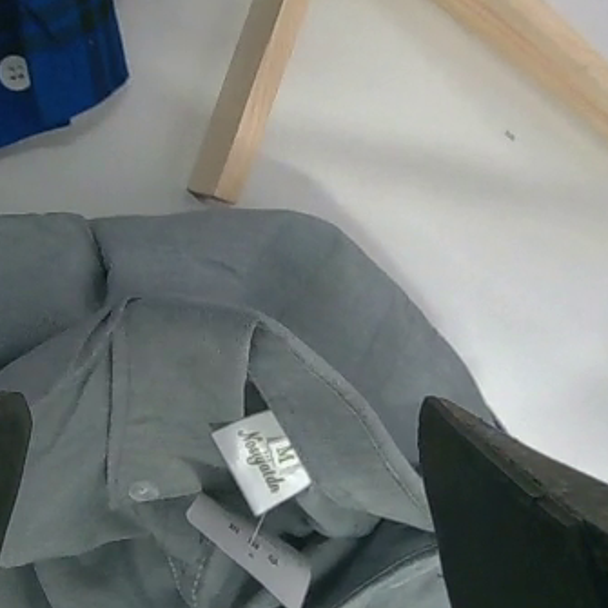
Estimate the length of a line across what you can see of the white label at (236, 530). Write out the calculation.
Real size ≈ 5.1 cm
Edge pixels: (197, 496), (306, 592)
Size in pixels = √((306 − 197)² + (592 − 496)²) = 145 px
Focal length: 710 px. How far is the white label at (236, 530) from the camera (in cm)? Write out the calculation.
Distance from the camera = focal length × real size / size in pixels = 710 × 5.1 / 145 = 25.0 cm
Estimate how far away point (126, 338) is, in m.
0.22
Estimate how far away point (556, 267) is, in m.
0.47
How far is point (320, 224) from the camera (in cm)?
30.2
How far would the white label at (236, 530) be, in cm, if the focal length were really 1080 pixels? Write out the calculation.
Distance from the camera = focal length × real size / size in pixels = 1080 × 5.1 / 145 = 38.0 cm
